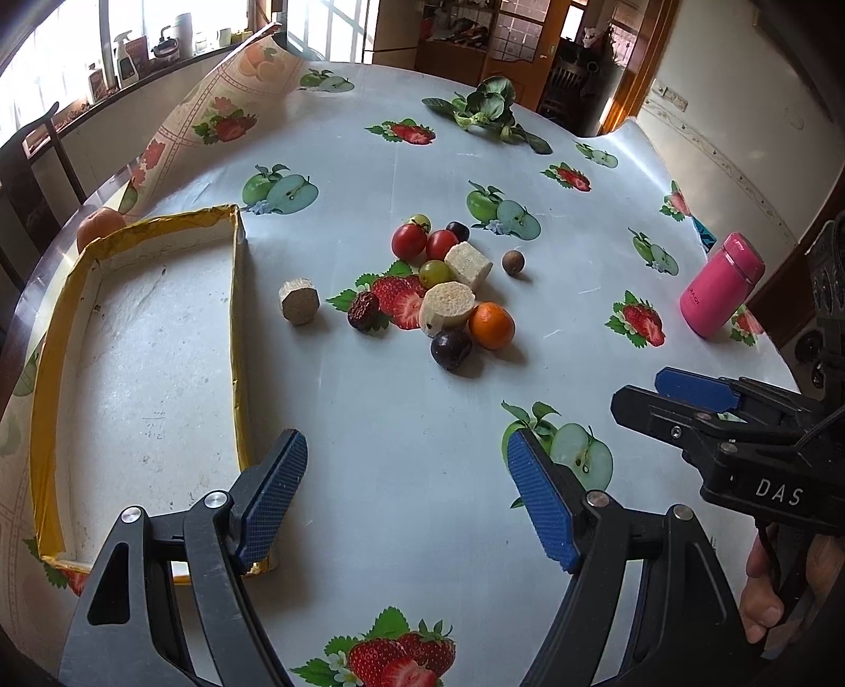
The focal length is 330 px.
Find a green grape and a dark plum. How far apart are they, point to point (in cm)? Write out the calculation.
Green grape: at (436, 271), depth ≈ 26.0 cm
Dark plum: at (450, 348), depth ≈ 22.1 cm
Gap across the image ≈ 6.2 cm
Depth gap = 26.0 - 22.1 = 3.9 cm
Total distance = sqrt(gap across the image^2 + depth gap^2) = sqrt(6.2^2 + 3.9^2) = 7.3 cm
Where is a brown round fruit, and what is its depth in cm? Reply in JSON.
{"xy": [513, 262], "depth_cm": 28.3}
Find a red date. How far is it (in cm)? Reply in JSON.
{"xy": [363, 311], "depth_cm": 23.1}
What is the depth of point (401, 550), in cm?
16.1
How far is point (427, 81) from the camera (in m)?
0.424
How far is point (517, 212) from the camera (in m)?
0.342
